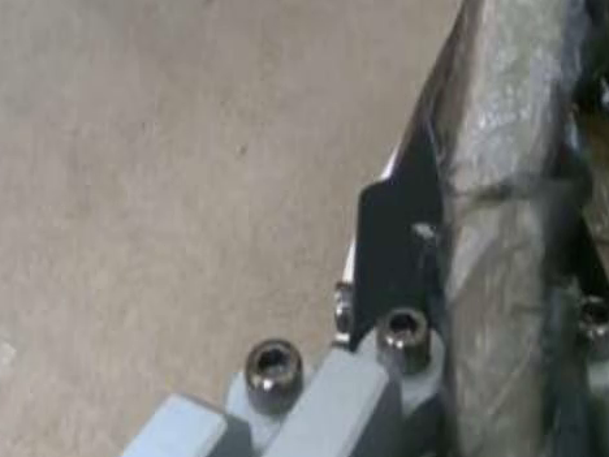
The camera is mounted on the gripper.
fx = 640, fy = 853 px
Operator: Less than 20 centimeters from the camera: is that where the surface at column 27, row 357 is? Answer yes or no.
Robot: No.
Operator: If you stretched a string from the surface at column 43, row 283 straight to the surface at column 283, row 304, how long would it be?
Robot: About 20 centimeters.
Operator: Who's closer to the camera, the surface at column 349, row 149 or the surface at column 167, row 383?
Robot: The surface at column 167, row 383.
Operator: Let me know the depth of the surface at column 329, row 241.
Robot: About 55 centimeters.
Operator: depth of the surface at column 323, row 304
Robot: About 52 centimeters.
Operator: How far away from the viewer does the surface at column 43, row 283 sit?
Robot: About 55 centimeters.
Operator: What's the range from the camera to the surface at column 283, row 304?
Robot: About 53 centimeters.
